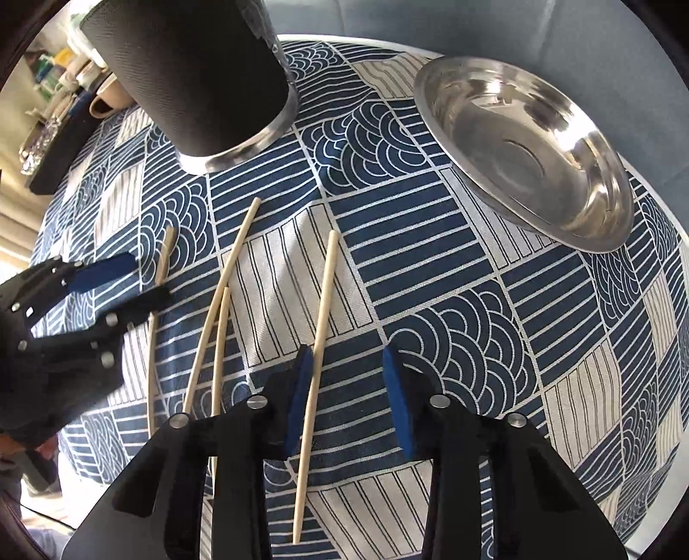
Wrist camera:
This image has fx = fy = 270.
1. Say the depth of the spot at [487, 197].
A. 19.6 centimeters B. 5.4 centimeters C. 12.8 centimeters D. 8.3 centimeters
C. 12.8 centimeters
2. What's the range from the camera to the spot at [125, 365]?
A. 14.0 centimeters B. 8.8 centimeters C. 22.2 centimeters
A. 14.0 centimeters
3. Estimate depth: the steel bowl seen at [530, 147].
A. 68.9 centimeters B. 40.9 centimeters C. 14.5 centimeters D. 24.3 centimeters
C. 14.5 centimeters
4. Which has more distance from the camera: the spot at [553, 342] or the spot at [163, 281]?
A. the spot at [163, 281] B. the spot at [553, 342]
A. the spot at [163, 281]
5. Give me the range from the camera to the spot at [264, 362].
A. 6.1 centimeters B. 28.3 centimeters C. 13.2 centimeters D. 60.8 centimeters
C. 13.2 centimeters
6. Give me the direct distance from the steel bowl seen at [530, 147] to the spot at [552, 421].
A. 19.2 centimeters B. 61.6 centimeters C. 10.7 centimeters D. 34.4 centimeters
A. 19.2 centimeters
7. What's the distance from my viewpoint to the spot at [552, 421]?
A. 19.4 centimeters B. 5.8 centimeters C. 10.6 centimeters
C. 10.6 centimeters
